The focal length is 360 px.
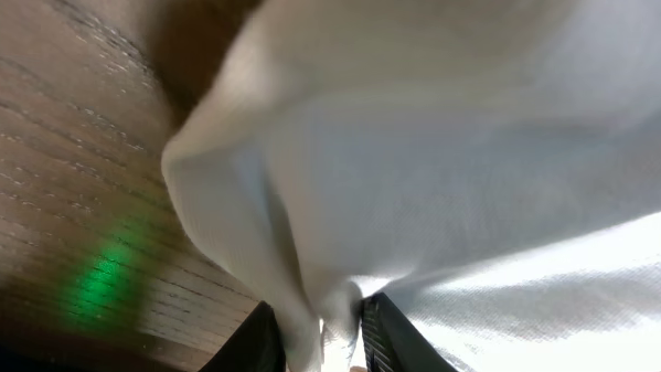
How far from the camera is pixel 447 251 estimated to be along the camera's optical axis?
3.07 inches

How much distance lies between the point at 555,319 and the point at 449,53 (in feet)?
0.275

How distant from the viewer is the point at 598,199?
6.8 cm

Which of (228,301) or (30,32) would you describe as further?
(228,301)

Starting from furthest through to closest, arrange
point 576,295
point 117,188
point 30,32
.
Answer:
point 576,295, point 117,188, point 30,32

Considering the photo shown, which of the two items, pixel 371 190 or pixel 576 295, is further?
pixel 576 295

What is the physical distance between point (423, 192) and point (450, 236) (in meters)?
0.015

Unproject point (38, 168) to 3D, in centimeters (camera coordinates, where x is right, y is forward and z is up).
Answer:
(-5.2, 6.3, 0.3)

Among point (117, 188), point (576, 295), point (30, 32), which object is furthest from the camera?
point (576, 295)

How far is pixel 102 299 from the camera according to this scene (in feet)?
0.310

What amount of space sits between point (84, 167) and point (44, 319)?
0.222ft

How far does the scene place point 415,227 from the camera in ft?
0.241

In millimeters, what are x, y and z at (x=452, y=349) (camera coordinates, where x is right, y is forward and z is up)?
(35, 104, -47)

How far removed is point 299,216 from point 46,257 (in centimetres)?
6.1

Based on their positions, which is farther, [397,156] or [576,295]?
[576,295]

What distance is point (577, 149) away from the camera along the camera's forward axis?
0.199ft

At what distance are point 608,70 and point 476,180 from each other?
2.5 cm

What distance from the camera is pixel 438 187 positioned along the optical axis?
66mm

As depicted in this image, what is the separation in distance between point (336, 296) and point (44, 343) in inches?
3.87

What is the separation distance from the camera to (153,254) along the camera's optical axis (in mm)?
81

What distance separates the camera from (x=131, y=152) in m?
0.061

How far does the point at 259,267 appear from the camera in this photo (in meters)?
0.081

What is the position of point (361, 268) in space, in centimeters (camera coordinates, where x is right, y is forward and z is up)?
(0.7, 8.2, -1.9)
